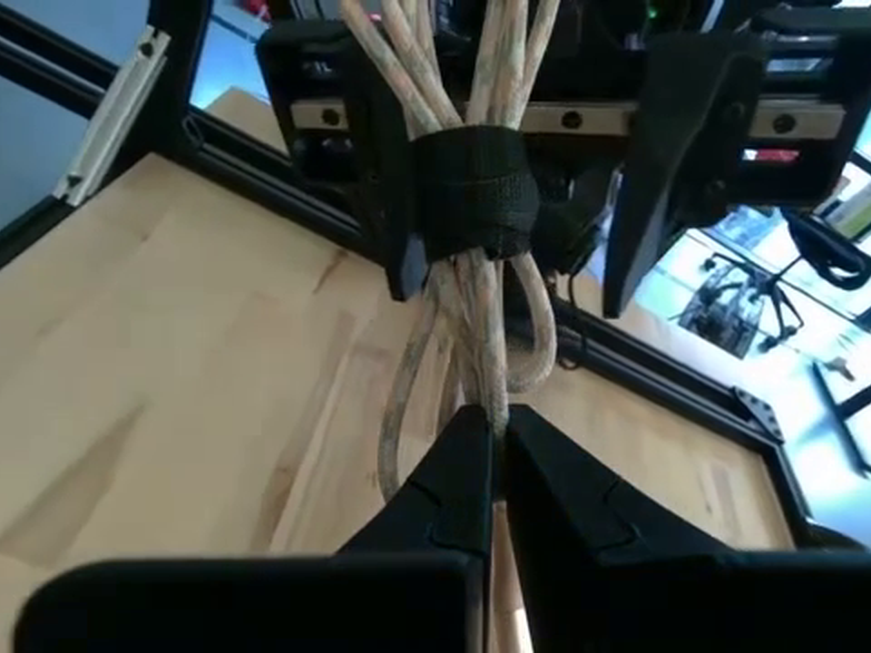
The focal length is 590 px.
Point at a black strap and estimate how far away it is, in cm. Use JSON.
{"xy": [463, 191], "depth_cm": 9.9}
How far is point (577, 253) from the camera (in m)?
0.577
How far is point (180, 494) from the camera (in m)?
0.341
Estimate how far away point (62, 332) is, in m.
0.373
